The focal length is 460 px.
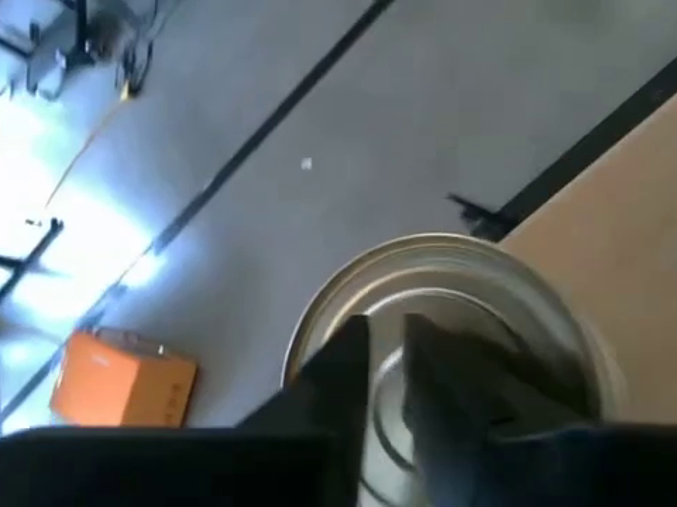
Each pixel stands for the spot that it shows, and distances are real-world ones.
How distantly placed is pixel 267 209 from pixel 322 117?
36.8 centimetres

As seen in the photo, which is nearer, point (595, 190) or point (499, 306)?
point (499, 306)

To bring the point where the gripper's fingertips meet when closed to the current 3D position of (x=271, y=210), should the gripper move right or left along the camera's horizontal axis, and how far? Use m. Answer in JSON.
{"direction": "left", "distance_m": 0.244}

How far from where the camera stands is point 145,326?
6.035 ft

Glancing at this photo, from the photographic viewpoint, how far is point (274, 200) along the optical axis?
159.9 centimetres

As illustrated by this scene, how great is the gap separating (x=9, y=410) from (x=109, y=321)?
2.973 feet

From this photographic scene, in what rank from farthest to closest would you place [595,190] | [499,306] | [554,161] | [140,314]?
[140,314], [554,161], [595,190], [499,306]

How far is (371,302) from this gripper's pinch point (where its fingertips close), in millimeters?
17

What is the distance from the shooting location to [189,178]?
6.307 ft

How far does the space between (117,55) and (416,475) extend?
3.006m

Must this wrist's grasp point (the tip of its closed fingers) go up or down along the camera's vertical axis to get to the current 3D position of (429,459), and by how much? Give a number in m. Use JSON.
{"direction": "down", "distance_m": 0.018}

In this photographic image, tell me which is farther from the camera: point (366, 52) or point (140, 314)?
point (140, 314)

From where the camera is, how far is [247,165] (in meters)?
1.725

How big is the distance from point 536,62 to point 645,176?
118.2 centimetres

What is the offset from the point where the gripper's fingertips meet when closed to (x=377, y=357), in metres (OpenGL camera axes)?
(-0.002, -0.007, -0.011)

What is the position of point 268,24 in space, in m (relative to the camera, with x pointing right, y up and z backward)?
(-0.286, 0.939, -1.877)

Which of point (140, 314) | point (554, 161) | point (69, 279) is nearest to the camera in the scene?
point (554, 161)

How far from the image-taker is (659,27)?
3.396 ft

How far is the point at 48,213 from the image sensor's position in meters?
2.583

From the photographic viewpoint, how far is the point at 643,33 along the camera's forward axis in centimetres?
104.9

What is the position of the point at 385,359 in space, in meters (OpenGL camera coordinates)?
(0.012, -0.028, -0.119)

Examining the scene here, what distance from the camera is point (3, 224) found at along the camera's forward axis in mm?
2898

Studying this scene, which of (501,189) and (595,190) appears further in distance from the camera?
(501,189)

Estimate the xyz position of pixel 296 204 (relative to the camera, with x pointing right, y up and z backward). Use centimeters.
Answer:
(-13.9, 16.2, -153.3)

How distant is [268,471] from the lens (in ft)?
0.116

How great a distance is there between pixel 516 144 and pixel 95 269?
1.929 metres

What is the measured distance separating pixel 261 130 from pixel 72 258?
4.245ft
